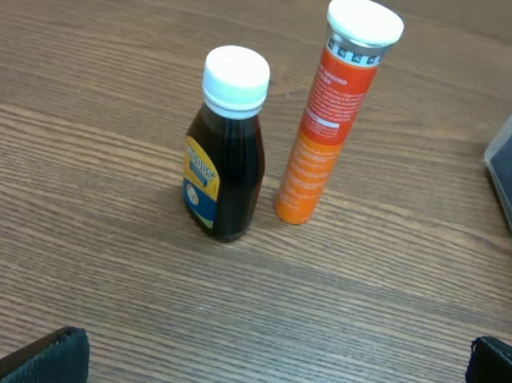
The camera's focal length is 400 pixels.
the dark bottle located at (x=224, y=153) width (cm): 4.2
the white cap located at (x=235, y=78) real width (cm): 2.8
